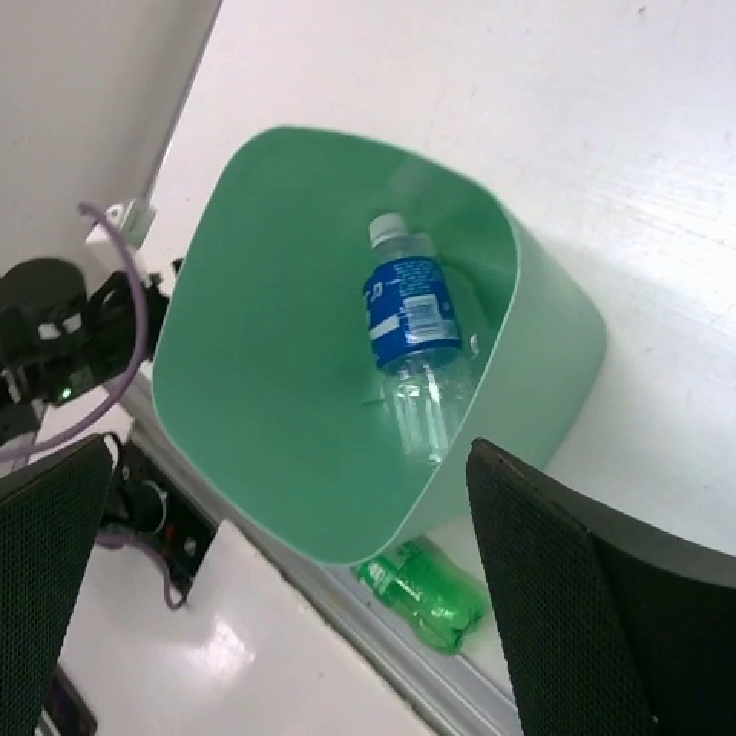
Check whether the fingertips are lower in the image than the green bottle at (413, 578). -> No.
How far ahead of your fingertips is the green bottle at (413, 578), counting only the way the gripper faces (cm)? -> 10.3 cm.
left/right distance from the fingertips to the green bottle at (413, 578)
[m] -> Right: 0.089 m.
